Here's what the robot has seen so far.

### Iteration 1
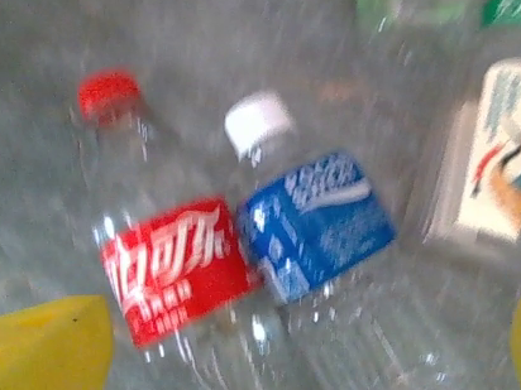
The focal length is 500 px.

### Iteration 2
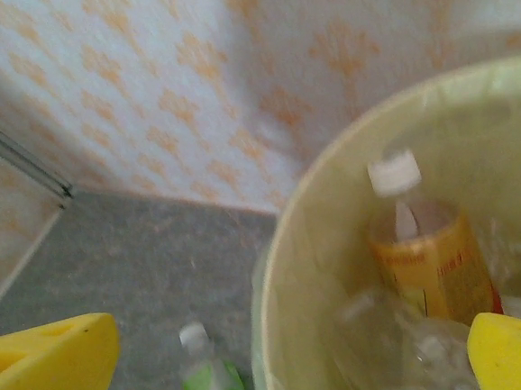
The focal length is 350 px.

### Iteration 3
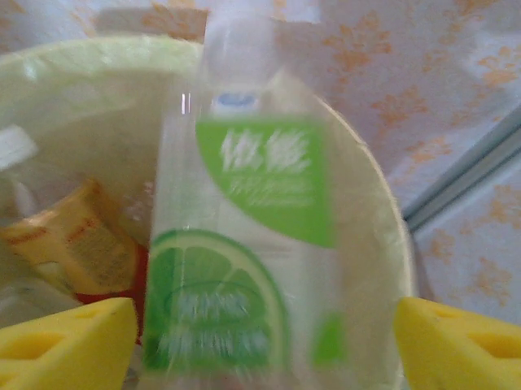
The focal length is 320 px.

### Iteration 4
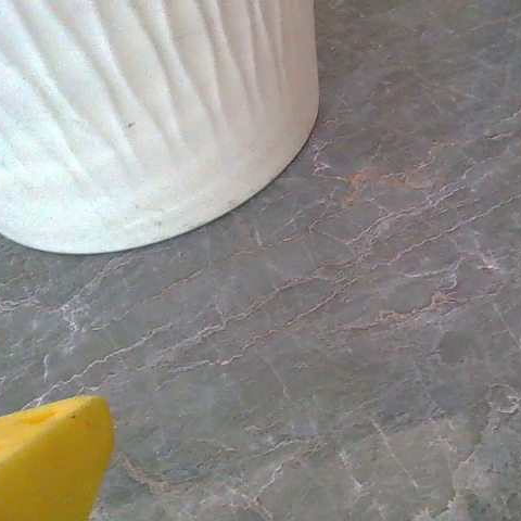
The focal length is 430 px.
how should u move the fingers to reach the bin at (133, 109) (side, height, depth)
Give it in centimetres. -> left 6.6 cm, up 5.5 cm, forward 8.5 cm
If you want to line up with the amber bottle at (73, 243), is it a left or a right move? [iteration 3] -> left
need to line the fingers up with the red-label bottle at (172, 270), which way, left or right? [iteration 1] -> left
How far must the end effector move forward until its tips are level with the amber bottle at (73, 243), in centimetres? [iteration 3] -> around 9.4 cm
